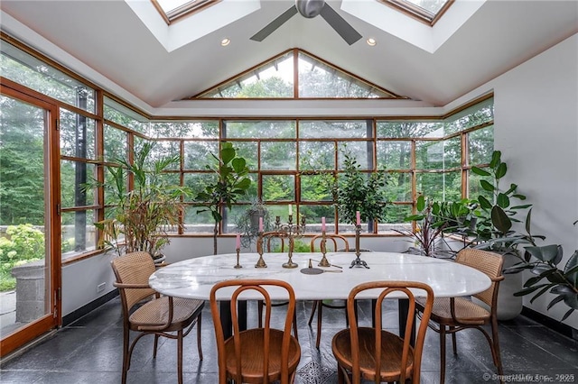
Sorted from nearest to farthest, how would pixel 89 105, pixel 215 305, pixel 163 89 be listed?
pixel 215 305 < pixel 89 105 < pixel 163 89

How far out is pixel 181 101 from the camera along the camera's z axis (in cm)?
456

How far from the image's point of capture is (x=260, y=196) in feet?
15.2

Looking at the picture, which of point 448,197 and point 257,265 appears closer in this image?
point 257,265

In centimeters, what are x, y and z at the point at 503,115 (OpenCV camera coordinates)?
(267, -95, 327)

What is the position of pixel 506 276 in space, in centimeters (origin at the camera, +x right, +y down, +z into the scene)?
(233, 90, 280)

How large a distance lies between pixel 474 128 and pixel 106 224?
5168mm

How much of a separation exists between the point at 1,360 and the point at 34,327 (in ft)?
1.09

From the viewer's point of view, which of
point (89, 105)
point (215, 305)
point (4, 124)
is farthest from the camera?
point (89, 105)

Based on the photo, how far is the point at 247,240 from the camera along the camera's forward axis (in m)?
4.23

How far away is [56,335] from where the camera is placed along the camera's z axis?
2572 mm

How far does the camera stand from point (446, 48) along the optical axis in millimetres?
3217

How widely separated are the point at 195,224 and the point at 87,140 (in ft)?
6.66

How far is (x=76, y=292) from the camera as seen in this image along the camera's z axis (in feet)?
9.59

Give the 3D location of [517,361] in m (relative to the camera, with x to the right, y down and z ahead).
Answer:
(1.88, 1.40, 2.15)

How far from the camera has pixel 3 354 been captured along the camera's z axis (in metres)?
2.18

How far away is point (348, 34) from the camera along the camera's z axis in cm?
219

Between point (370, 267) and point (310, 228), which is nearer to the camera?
point (370, 267)

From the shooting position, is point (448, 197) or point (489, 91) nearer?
point (489, 91)

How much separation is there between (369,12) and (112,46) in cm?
304

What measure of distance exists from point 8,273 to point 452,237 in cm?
542

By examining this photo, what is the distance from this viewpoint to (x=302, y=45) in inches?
171

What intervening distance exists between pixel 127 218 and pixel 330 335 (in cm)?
260
